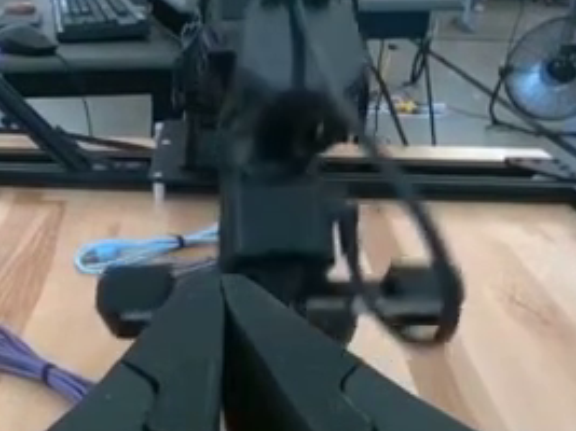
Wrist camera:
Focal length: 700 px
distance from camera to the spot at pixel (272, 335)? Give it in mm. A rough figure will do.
84 mm
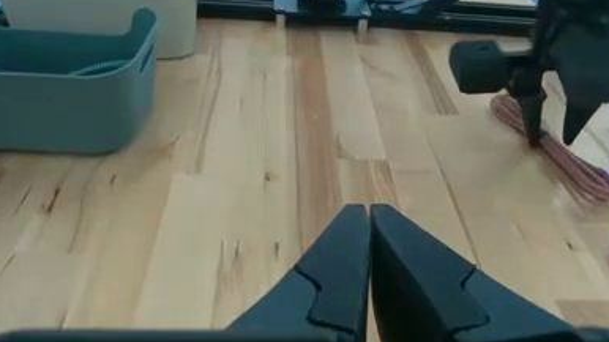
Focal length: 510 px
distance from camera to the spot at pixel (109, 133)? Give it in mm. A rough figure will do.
409 mm
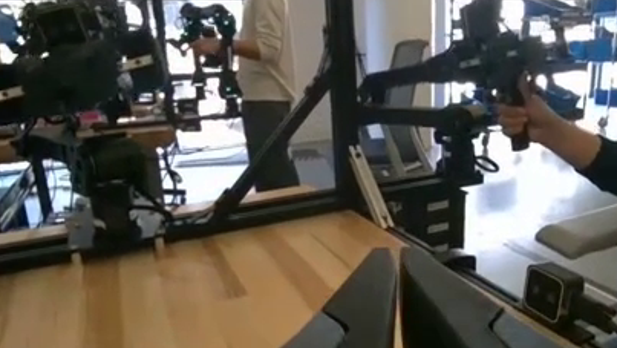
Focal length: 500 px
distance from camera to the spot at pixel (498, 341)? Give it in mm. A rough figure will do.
62 mm
